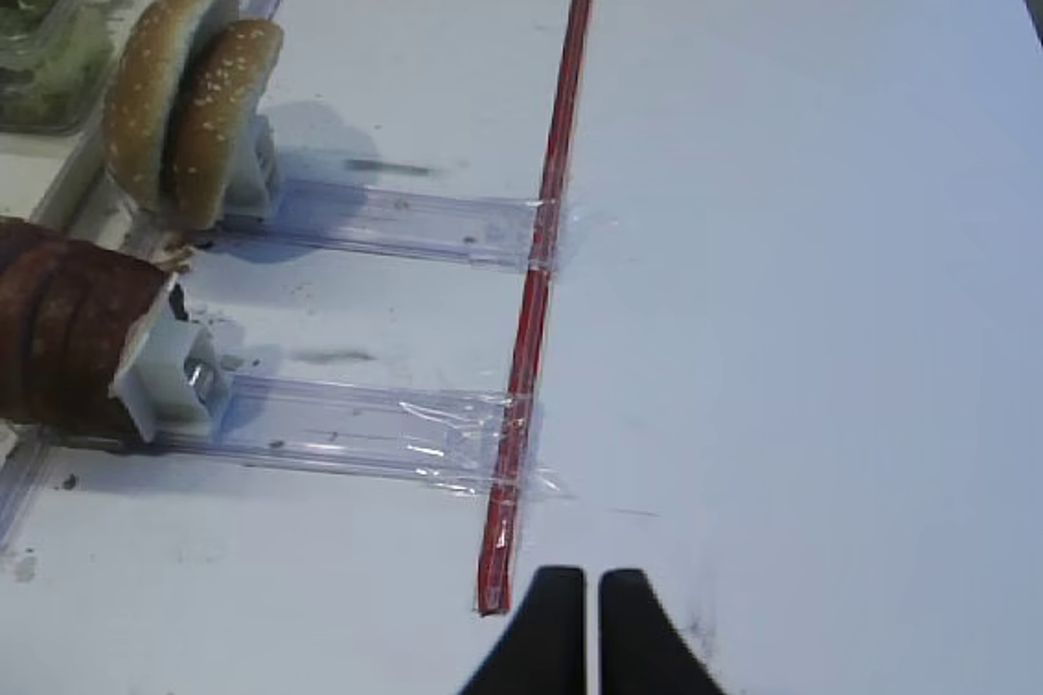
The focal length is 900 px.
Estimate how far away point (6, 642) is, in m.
0.272
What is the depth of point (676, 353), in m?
0.361
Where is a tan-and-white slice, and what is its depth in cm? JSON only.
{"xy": [223, 170], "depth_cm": 33.6}
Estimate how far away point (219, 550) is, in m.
0.296
